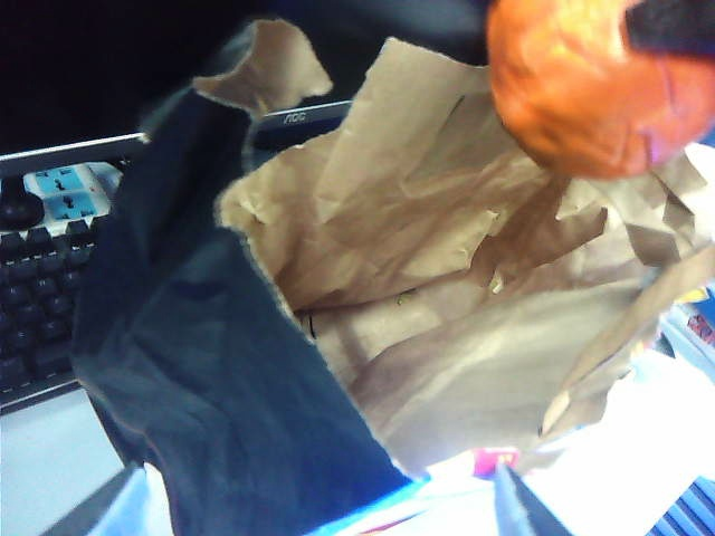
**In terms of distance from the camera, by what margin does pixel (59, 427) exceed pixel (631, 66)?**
0.219 m

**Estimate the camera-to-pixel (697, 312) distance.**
0.615 m

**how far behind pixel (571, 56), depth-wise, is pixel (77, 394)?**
0.234 m

